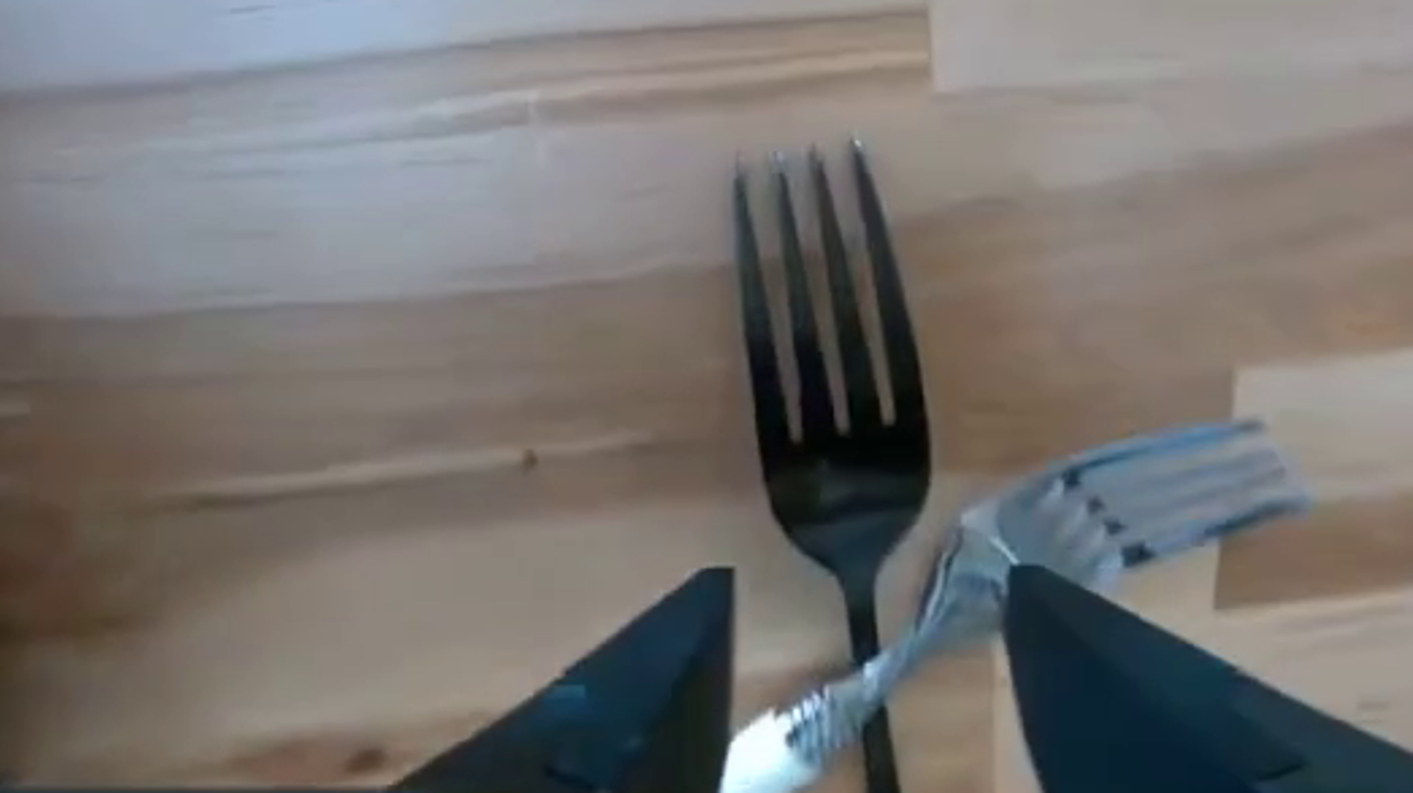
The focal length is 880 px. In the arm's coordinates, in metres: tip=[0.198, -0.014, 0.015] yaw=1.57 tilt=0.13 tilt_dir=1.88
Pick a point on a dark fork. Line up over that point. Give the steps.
Dark fork: pixel (843, 472)
Going straight down, the gripper lands at: (845, 529)
Gap right in the picture ≈ 0.000 m
Gap up in the picture ≈ 0.010 m
Picture right, in the arm's axes = (cos(yaw), sin(yaw)) = (cos(1.57), sin(1.57)) = (0.001, 1.000)
Picture up, in the arm's axes = (-sin(yaw), cos(yaw)) = (-1.000, 0.001)
Move = gap right * picture right + gap up * picture up = 0.000 * (0.001, 1.000) + 0.010 * (-1.000, 0.001) = (-0.010, 0.000) m
Target = tip + move = (0.198, -0.014) + (-0.010, 0.000) = (0.188, -0.014) m
Length of the move = sqrt((-0.010)^2 + 0.000^2) = 0.010 m
Lined up to begin with (within 0.02 m)? 0.010 < 0.02, so yes
